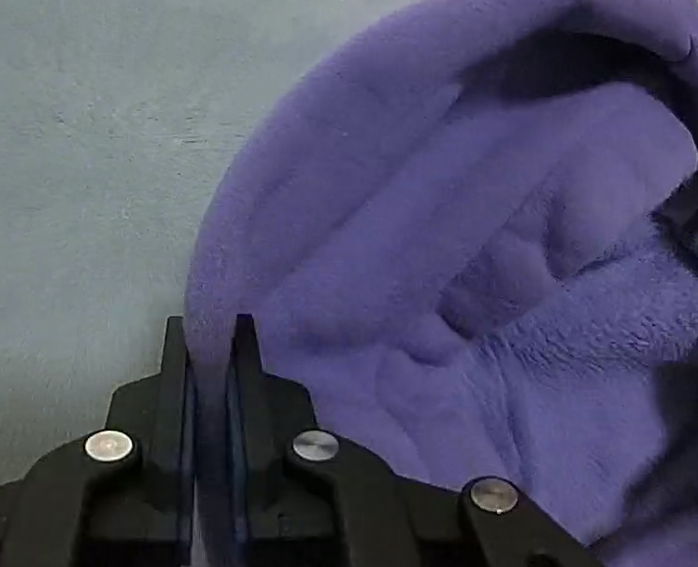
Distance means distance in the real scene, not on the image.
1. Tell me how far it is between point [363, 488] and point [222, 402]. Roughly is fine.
46 mm
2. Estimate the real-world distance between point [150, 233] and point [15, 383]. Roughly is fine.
91 mm
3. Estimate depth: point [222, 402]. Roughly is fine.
109 mm
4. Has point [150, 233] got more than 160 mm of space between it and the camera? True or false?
true
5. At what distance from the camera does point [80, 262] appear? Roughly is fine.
230 mm
